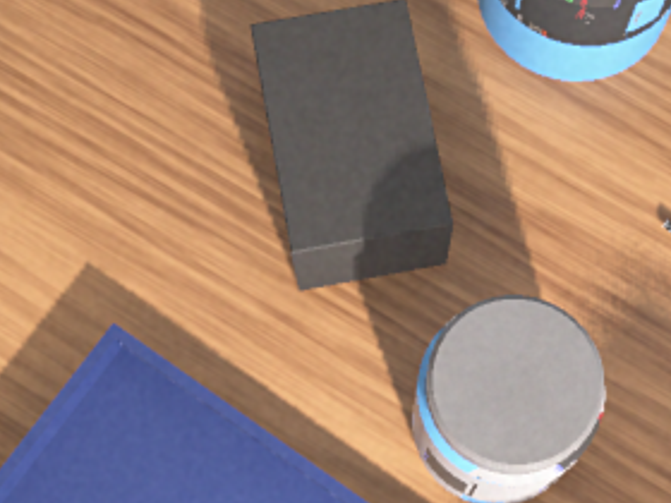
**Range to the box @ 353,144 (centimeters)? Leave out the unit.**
60.0

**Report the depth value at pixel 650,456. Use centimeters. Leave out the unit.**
62.9

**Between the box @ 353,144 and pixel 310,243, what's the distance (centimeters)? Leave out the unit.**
4.3

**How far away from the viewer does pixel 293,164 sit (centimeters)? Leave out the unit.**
59.9

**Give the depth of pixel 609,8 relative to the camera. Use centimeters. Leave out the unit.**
59.6

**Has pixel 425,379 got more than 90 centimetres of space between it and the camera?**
No.

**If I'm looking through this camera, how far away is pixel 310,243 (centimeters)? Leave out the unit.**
59.0

